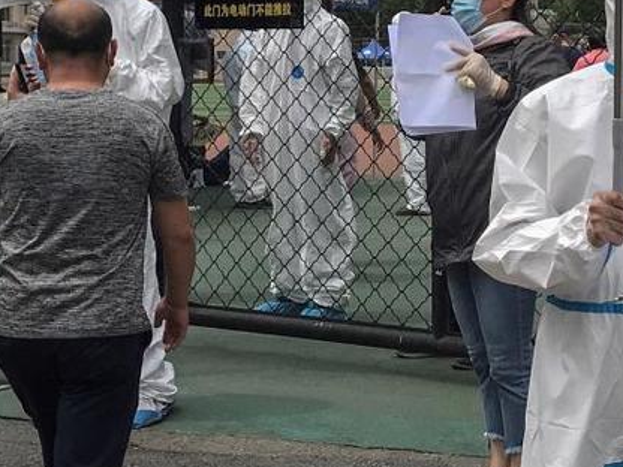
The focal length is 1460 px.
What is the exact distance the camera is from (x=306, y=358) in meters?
6.86

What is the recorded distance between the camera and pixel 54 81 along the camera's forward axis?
3.70 meters

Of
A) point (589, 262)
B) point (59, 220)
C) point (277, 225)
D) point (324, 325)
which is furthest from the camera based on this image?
point (277, 225)

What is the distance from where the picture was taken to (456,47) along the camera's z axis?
12.0ft

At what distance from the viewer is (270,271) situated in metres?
8.53

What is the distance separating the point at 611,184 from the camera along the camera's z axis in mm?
2977

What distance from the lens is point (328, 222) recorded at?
311 inches

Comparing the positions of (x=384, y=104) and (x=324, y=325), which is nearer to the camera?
(x=324, y=325)

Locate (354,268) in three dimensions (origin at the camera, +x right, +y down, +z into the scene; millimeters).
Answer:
(247, 203, 8456)

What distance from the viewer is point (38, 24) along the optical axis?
368 cm

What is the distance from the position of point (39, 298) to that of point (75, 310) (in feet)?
0.31

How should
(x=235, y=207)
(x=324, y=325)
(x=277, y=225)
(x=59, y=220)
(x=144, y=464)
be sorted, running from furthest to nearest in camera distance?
(x=235, y=207)
(x=277, y=225)
(x=324, y=325)
(x=144, y=464)
(x=59, y=220)

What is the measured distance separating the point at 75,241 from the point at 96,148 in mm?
237

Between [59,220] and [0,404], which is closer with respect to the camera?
[59,220]

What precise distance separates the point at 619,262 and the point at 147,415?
10.1ft

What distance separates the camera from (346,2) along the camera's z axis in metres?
9.11

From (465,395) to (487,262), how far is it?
3021 millimetres

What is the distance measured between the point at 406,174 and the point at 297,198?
343 cm

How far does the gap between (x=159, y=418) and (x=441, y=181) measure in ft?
5.74

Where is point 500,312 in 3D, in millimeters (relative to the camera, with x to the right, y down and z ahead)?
(574, 238, 4435)

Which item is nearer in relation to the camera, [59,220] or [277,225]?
[59,220]

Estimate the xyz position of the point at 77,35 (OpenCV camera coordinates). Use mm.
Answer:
(-585, -495, 3644)

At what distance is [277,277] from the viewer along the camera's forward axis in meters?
7.94
